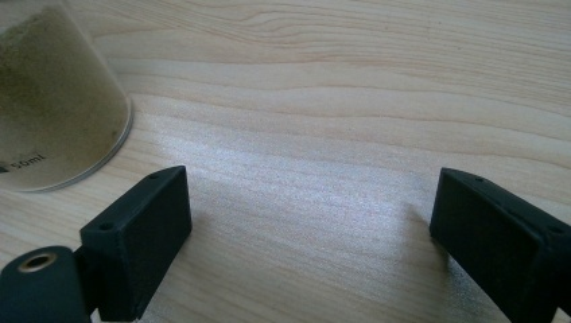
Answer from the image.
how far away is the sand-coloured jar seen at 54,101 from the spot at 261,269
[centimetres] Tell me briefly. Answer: The distance is about 11.0 cm.
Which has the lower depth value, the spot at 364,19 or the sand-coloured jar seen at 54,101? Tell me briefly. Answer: Closer: the sand-coloured jar seen at 54,101
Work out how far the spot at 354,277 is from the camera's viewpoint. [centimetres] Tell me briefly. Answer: Looks like 11.9 cm.
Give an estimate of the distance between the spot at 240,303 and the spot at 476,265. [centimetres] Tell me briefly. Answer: Somewhere around 8.4 cm.
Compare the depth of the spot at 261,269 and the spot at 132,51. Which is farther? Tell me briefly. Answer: The spot at 132,51, it's more distant.
